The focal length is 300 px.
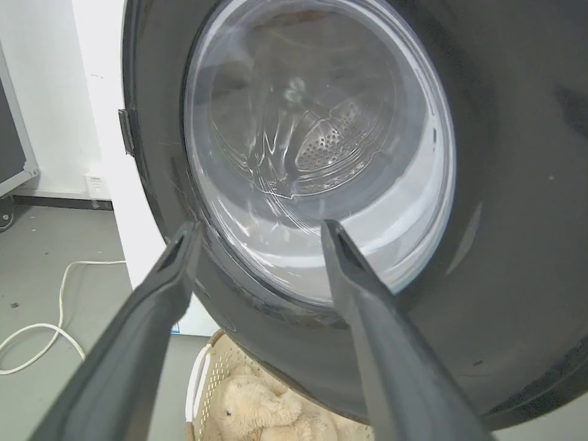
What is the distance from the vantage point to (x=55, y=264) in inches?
32.11

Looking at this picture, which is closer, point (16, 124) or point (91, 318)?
point (91, 318)

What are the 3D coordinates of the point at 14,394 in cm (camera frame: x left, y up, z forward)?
(52.7, -33.2, 50.7)

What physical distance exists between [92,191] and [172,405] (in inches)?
33.42

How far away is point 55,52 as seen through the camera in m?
0.810

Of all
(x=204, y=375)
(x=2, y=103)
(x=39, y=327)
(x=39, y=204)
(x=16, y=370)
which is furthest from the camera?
(x=39, y=204)

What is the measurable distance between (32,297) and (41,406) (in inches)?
13.03

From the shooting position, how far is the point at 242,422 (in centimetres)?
42.4

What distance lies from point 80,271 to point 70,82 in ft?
1.945

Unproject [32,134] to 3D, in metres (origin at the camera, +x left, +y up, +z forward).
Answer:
(0.904, 0.297, 0.933)

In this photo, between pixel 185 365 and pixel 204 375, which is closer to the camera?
pixel 204 375

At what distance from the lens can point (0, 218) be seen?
90.7 centimetres

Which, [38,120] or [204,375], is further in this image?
[38,120]

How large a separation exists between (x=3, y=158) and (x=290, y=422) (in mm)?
1129

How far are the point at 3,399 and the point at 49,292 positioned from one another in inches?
11.26

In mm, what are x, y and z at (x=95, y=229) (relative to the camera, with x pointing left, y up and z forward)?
(685, -32, 977)

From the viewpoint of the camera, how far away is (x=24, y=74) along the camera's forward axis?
83.3 centimetres

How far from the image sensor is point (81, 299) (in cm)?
71.4

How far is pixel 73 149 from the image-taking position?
96.9 centimetres

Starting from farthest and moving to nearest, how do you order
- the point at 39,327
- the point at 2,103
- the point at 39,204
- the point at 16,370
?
1. the point at 39,204
2. the point at 2,103
3. the point at 39,327
4. the point at 16,370

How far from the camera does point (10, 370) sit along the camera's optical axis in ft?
1.782

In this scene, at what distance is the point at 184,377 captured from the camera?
0.575 metres

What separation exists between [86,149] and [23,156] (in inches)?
8.49
